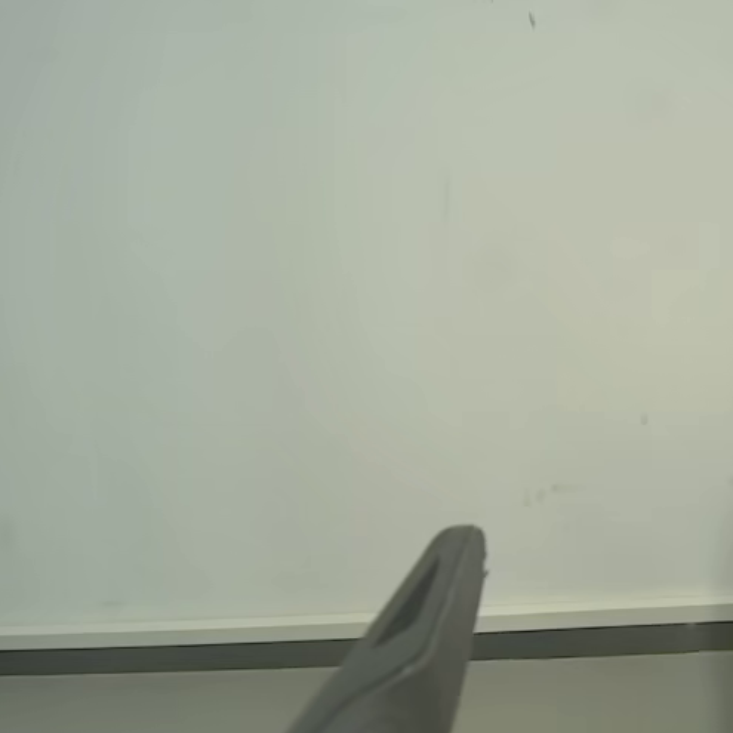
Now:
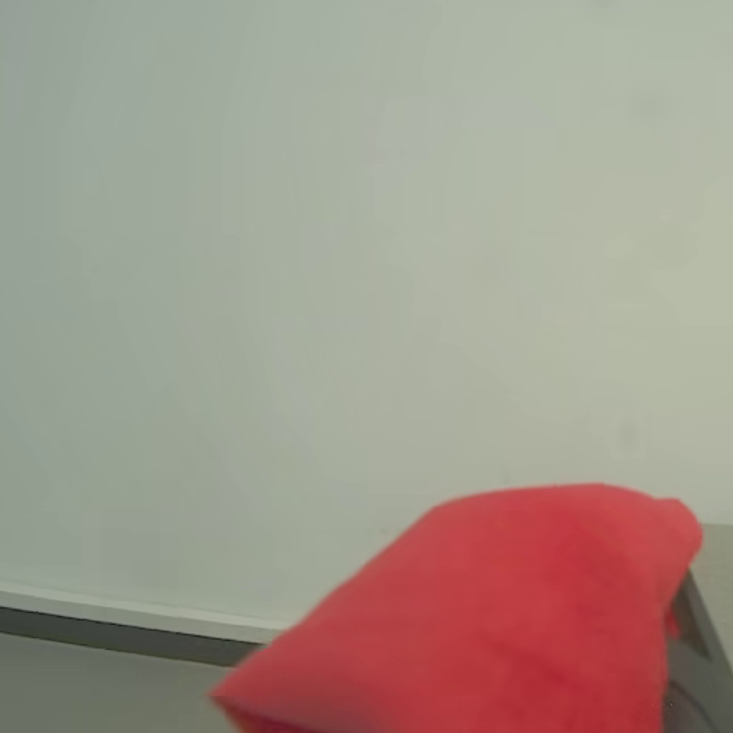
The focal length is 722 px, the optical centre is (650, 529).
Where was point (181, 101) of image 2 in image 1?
[215, 86]
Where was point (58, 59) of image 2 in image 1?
[81, 76]
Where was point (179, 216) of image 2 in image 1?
[241, 214]
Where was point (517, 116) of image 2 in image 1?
[572, 4]
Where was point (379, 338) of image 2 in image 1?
[471, 294]
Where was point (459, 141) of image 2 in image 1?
[515, 50]
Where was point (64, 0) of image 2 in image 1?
[72, 9]
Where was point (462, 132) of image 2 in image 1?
[516, 39]
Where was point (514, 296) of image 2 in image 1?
[605, 212]
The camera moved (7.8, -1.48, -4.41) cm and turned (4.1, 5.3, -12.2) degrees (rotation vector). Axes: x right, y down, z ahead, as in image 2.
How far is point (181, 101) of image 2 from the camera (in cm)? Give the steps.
In image 1: (215, 86)
Lens distortion: too large to triangulate
Depth by eye ≈ 55.9 cm
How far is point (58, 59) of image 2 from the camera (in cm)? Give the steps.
In image 1: (81, 76)
Lens distortion: too large to triangulate
Depth by eye ≈ 54.7 cm
